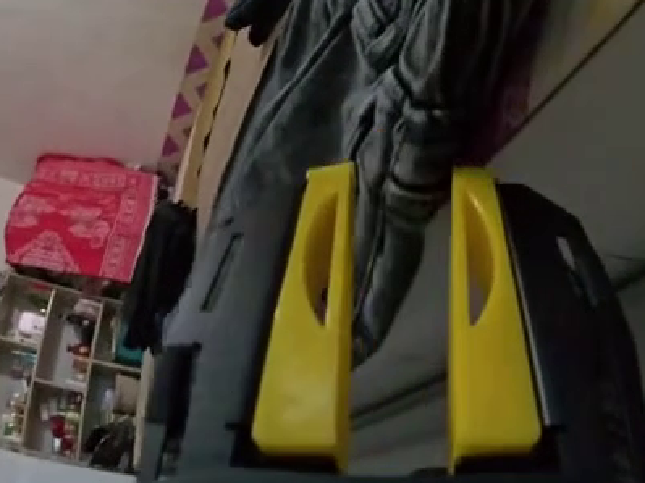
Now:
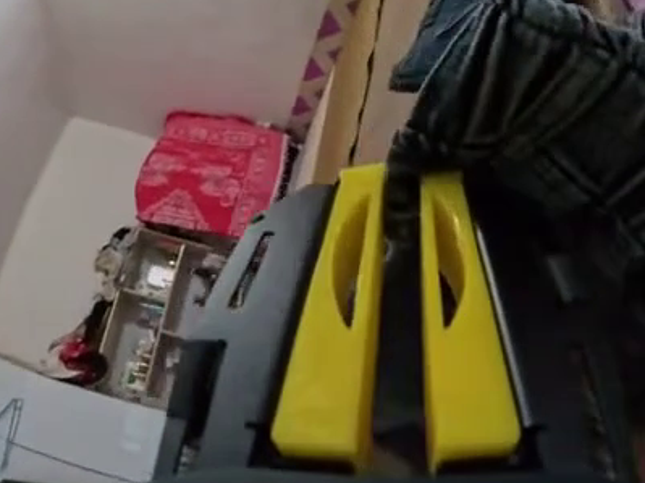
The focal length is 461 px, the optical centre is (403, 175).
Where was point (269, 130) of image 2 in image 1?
[138, 171]
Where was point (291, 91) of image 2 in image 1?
[161, 130]
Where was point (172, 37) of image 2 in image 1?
[45, 73]
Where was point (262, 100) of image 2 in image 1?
[131, 141]
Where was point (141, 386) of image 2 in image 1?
[18, 438]
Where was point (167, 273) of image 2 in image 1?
[38, 320]
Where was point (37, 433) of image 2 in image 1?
out of view
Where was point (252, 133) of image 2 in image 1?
[123, 174]
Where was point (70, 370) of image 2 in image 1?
out of view
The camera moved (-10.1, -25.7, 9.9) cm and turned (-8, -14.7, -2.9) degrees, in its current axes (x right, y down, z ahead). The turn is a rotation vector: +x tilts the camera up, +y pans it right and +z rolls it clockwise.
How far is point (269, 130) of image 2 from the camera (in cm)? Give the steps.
In image 1: (138, 171)
Lens distortion: too large to triangulate
Depth by eye ≈ 377.3 cm
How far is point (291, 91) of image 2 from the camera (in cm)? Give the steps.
In image 1: (161, 130)
Lens distortion: too large to triangulate
Depth by eye ≈ 344.0 cm
